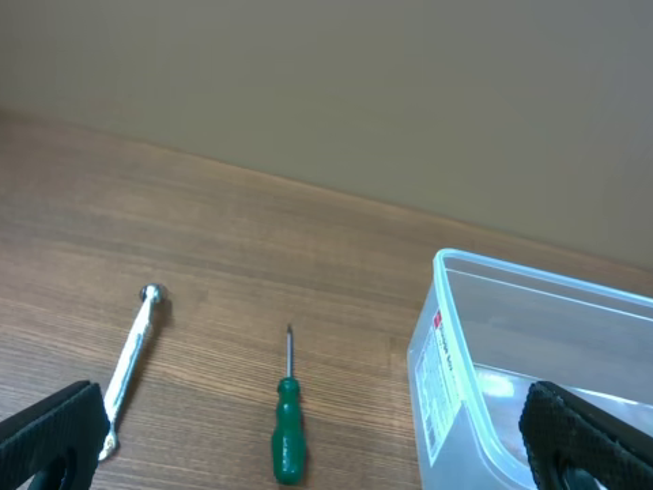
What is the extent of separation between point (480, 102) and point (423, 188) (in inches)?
5.11

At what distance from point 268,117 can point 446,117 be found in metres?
0.228

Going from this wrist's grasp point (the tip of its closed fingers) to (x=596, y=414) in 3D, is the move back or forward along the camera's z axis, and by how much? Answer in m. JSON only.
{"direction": "back", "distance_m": 0.020}

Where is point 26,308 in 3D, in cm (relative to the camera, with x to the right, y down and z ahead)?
(-21.6, 4.5, 31.1)

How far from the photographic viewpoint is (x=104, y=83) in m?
0.561

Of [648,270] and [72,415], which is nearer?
[72,415]

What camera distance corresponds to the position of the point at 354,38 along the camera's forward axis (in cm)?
52.2

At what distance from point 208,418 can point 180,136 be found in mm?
425

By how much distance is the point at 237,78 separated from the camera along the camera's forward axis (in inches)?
21.70

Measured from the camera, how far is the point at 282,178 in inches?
23.81

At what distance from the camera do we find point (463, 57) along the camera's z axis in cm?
52.5

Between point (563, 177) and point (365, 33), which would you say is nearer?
point (365, 33)

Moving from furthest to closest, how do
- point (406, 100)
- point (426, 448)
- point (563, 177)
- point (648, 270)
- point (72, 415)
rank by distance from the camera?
point (648, 270)
point (563, 177)
point (406, 100)
point (426, 448)
point (72, 415)

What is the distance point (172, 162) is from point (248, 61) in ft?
0.520

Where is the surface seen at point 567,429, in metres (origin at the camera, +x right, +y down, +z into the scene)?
(0.043, 0.033, 0.079)

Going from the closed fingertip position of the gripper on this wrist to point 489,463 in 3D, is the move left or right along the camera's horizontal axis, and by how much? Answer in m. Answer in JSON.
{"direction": "right", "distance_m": 0.071}

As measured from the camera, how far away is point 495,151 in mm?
578

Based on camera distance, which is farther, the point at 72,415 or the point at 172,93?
the point at 172,93

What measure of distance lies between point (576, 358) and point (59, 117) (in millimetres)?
663

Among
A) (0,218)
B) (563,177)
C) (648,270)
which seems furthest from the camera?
(648,270)

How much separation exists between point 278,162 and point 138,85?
203 mm

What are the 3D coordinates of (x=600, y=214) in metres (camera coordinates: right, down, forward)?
(0.378, -0.042, 0.613)

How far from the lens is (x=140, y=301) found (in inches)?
13.58

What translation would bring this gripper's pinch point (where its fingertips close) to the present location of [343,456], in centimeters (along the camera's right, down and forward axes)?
(1.3, 9.8, 18.0)

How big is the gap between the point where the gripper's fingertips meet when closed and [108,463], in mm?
201

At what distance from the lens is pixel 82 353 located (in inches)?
11.46

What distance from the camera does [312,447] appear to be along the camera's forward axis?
10.87 inches
